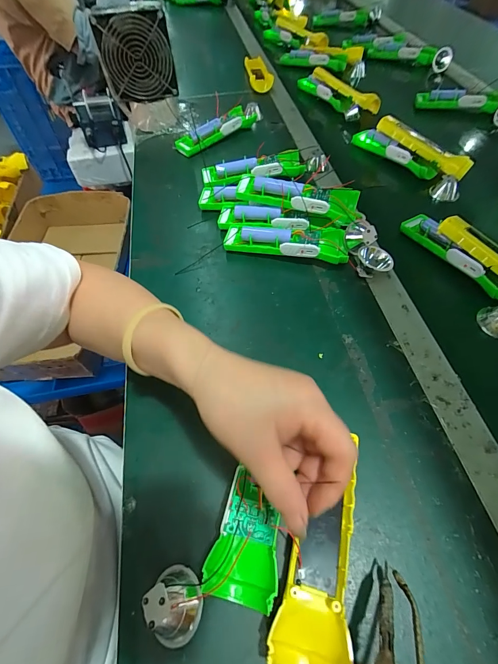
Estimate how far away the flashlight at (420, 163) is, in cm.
54.1
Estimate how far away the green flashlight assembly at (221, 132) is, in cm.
60.3
